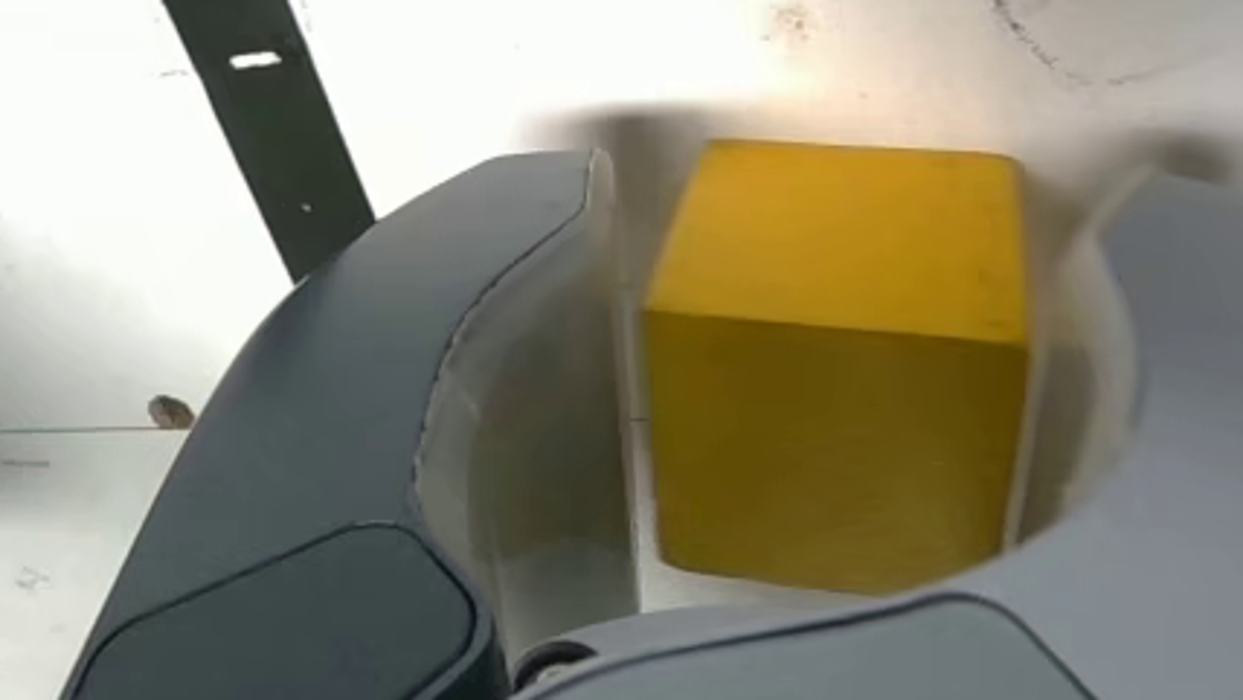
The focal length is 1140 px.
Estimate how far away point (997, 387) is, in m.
0.11
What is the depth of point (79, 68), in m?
0.17
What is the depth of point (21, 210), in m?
0.19
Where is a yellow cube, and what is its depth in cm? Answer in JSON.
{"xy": [843, 367], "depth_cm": 11.6}
